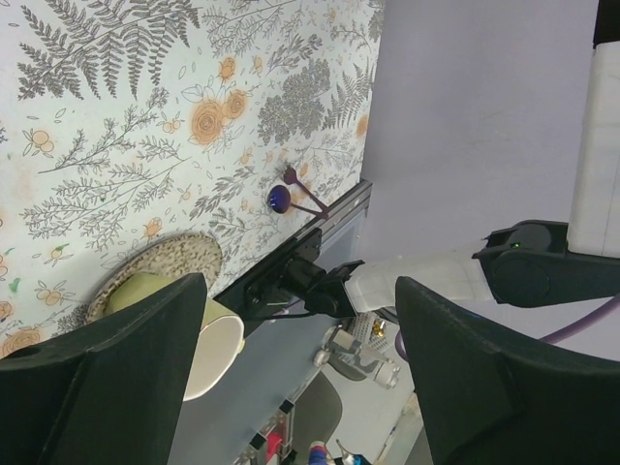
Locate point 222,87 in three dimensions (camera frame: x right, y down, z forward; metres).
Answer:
(-0.080, -0.148, 0.376)

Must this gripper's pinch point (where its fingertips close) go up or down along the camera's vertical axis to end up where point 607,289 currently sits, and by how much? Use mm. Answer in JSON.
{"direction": "down", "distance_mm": 29}

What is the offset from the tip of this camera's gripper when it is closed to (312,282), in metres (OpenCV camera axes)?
(0.017, 0.054, 0.446)

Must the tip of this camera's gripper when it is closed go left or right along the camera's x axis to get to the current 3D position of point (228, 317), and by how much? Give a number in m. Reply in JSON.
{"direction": "left", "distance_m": 0.063}

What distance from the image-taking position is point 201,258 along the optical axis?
17.53 inches

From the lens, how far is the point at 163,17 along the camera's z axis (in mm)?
298

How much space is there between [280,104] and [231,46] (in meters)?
0.107

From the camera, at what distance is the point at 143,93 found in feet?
1.018

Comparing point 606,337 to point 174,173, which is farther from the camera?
point 606,337

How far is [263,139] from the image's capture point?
46.3 centimetres

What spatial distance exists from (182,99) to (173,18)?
0.065 meters

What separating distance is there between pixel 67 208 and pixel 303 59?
1.045 ft

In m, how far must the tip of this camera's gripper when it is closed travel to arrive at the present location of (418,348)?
0.052

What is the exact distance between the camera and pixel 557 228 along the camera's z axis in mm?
408

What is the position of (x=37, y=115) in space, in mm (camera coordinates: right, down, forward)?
(-179, -81, 253)

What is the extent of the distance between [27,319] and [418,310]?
32.2 cm

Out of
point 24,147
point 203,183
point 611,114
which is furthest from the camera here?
point 203,183

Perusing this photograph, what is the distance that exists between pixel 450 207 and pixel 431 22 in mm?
321

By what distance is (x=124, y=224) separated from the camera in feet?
1.136

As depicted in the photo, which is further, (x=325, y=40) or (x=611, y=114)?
(x=325, y=40)

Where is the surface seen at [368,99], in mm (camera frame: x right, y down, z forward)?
(114, -235, 651)

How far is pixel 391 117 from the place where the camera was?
69.7 cm

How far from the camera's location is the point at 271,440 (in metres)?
0.931

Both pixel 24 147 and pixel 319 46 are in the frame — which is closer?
pixel 24 147

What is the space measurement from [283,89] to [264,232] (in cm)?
19.7

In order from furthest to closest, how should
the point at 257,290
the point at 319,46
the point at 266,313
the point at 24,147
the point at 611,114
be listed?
the point at 266,313, the point at 257,290, the point at 319,46, the point at 611,114, the point at 24,147

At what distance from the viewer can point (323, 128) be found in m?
0.569
